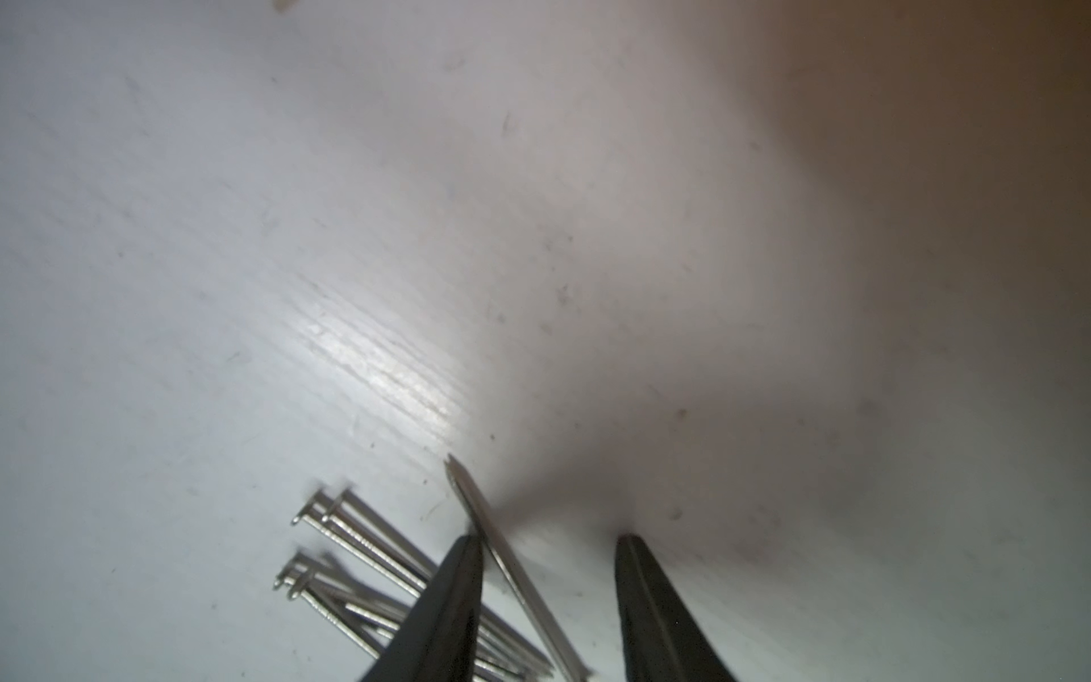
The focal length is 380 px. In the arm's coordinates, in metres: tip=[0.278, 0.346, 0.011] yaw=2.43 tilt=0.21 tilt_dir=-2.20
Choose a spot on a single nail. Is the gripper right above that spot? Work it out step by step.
Single nail: pixel (513, 567)
Spot straight below the gripper: (548, 555)
Error right in the picture ≈ -0.009 m
Error up in the picture ≈ -0.002 m
Picture right, in the arm's axes = (cos(yaw), sin(yaw)) = (cos(2.43), sin(2.43)) = (-0.757, 0.653)
Picture up, in the arm's axes = (-sin(yaw), cos(yaw)) = (-0.653, -0.757)
Move = error right × picture right + error up × picture up = -0.009 × (-0.757, 0.653) + (-0.002) × (-0.653, -0.757) = (0.008, -0.004) m
Goal = tip + move = (0.278, 0.346) + (0.008, -0.004) = (0.286, 0.342) m
Distance to move = √(0.008² + (-0.004)²) = 0.009 m
Lined up (within 0.02 m)? 0.009 < 0.02, so yes
